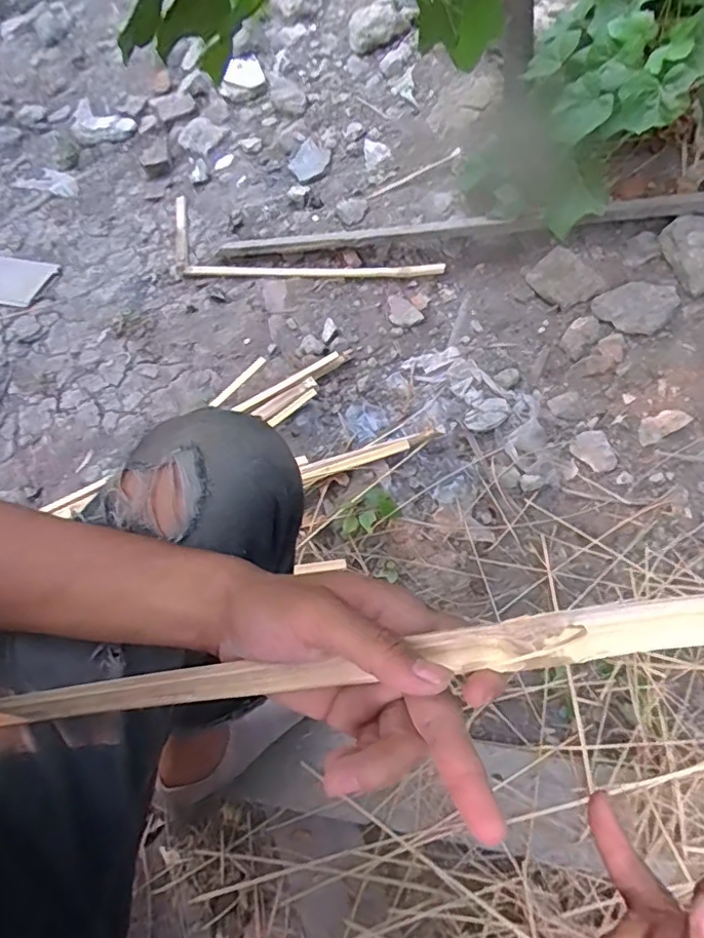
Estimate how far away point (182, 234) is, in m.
1.198
